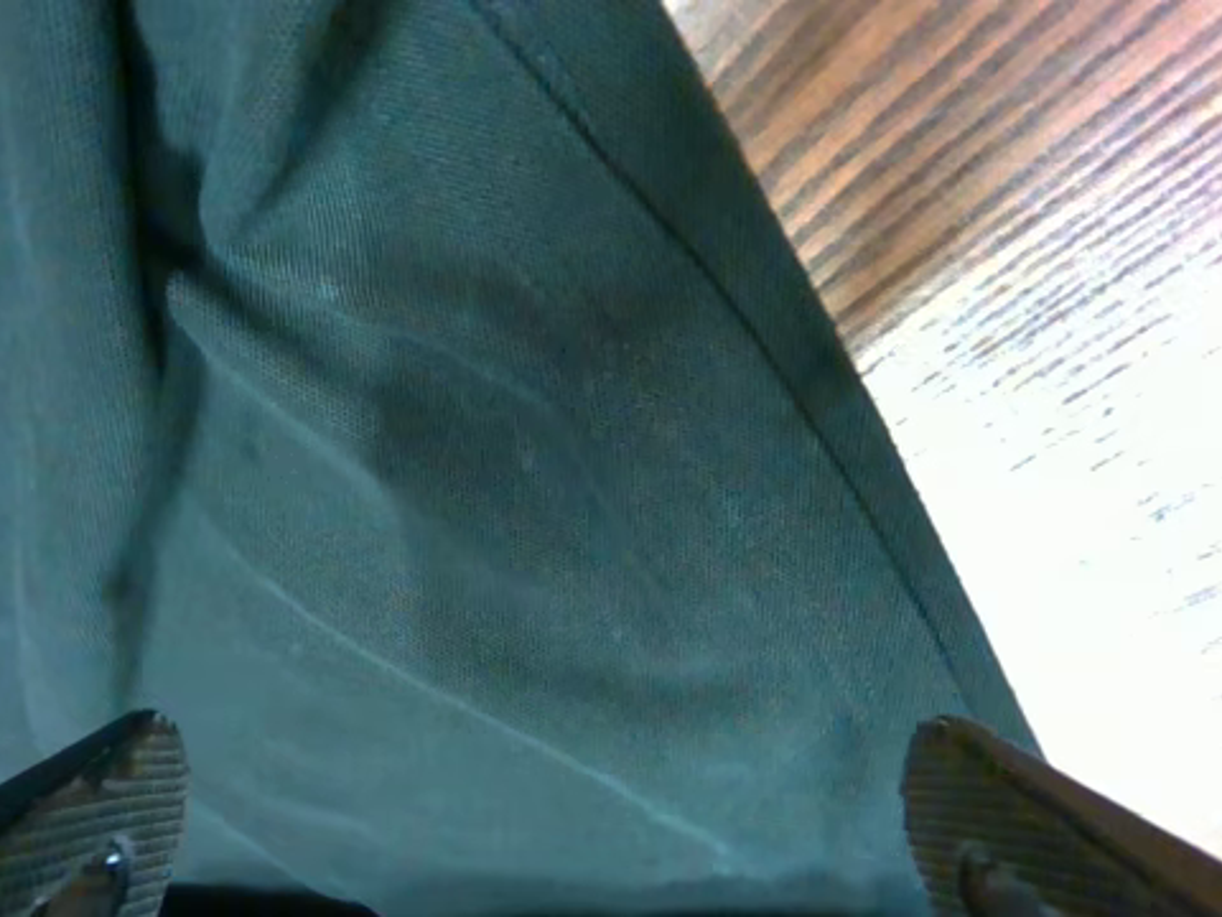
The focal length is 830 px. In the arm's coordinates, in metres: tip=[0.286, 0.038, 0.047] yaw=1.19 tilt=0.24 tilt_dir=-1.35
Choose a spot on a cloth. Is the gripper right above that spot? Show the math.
Cloth: pixel (500, 431)
Spot straight below the gripper: (609, 484)
Offset right in the image ≈ -0.019 m
Offset up in the image ≈ 0.009 m
Image right, in the arm's axes = (cos(yaw), sin(yaw)) = (cos(1.19), sin(1.19)) = (0.372, 0.928)
Image up, in the arm's axes = (-sin(yaw), cos(yaw)) = (-0.928, 0.372)
Move = offset right × image right + offset up × image up = -0.019 × (0.372, 0.928) + 0.009 × (-0.928, 0.372) = (-0.015, -0.014) m
Target = tip + move = (0.286, 0.038) + (-0.015, -0.014) = (0.271, 0.024) m
Length of the move = √((-0.015)² + (-0.014)²) = 0.021 m
Lined up (within 0.02 m)? 0.021 ≥ 0.02, so no
